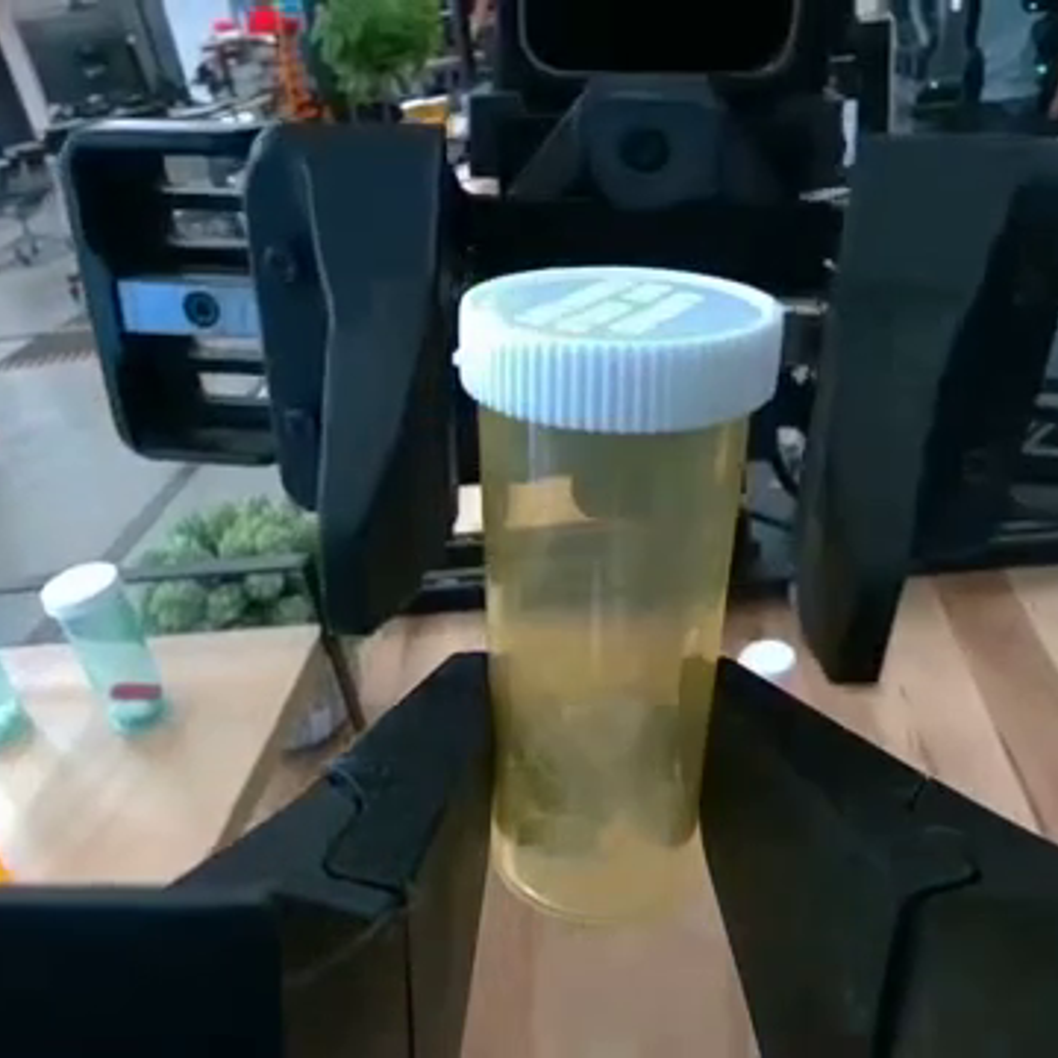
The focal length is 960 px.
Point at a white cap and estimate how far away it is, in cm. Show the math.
Location: (603, 351)
Opposite edges: (459, 351), (780, 351)
Size in pixels = 780 - 459 = 321 px
Physical size ≈ 2.6 cm
Distance = focal length · physical size / size in pixels = 960 · 2.6 / 321 = 7.8 cm
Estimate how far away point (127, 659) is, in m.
0.351
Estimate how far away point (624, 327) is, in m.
0.077
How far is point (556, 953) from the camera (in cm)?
41.0
